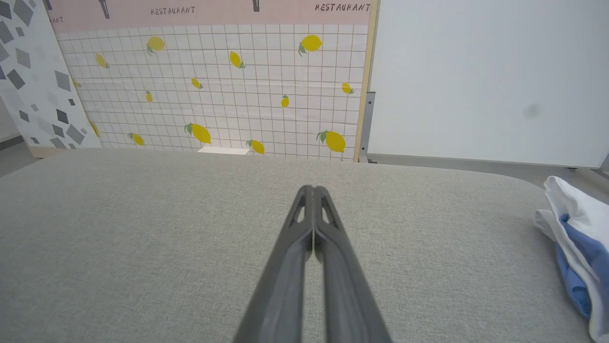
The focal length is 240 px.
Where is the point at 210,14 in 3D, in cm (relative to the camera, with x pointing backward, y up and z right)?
(-79.1, 53.4, -32.4)

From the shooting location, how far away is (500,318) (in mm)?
196

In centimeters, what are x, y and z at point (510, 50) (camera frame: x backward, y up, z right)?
(-84.0, 44.3, 76.1)

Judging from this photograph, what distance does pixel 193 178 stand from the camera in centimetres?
39.3

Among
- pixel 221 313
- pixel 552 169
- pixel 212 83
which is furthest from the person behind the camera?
pixel 552 169

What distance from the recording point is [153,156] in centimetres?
48.5

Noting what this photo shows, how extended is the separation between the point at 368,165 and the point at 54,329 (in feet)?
1.492

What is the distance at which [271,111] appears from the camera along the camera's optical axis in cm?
92.9

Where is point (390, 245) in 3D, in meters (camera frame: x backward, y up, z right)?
(-0.265, -0.085, 0.097)

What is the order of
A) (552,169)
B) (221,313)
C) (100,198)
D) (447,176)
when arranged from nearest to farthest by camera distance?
1. (221,313)
2. (100,198)
3. (447,176)
4. (552,169)

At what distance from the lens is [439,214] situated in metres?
0.316

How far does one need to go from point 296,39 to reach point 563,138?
1.185 m

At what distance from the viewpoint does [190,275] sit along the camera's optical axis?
23.4cm

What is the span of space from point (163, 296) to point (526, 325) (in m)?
0.324

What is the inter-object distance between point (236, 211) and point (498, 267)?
30.9 cm

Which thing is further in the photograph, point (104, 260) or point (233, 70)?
point (233, 70)

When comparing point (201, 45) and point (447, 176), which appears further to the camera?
point (201, 45)

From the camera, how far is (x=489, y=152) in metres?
1.037

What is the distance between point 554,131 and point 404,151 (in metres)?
0.612

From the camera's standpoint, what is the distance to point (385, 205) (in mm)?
332

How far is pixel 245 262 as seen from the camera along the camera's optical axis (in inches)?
9.71

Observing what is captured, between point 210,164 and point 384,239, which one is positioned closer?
point 384,239

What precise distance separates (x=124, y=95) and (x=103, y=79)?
0.340 feet
